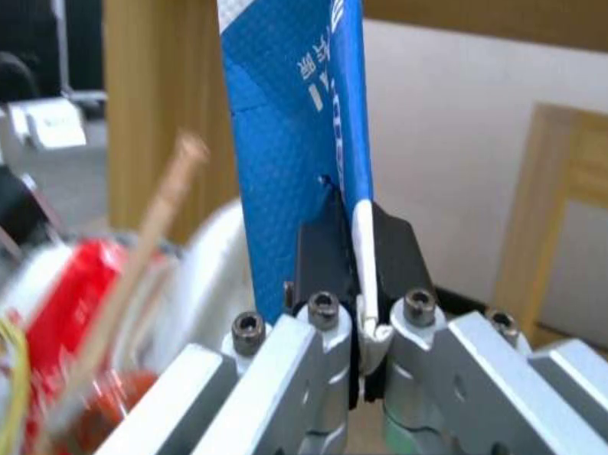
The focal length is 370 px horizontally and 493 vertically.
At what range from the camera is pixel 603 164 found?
0.477m

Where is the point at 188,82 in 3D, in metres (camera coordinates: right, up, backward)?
(-0.203, 0.193, -0.655)

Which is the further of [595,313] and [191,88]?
[595,313]

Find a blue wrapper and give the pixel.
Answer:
[298,115]

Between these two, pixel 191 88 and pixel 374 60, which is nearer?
pixel 191 88

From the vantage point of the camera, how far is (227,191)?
2.717 ft

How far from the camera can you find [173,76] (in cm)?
61.8

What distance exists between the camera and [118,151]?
1.828ft

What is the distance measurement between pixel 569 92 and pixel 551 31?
334mm

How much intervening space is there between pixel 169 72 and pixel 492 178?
2.595ft

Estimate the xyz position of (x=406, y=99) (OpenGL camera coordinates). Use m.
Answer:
(0.279, 0.262, -0.989)

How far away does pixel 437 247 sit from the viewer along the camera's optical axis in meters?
1.035

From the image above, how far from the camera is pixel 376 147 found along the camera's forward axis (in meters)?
1.053

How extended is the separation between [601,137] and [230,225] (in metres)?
0.496

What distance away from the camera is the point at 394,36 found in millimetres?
978

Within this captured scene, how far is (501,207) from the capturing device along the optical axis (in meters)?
0.947

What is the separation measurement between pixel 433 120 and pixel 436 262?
0.302 metres

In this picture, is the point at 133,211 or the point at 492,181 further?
the point at 492,181
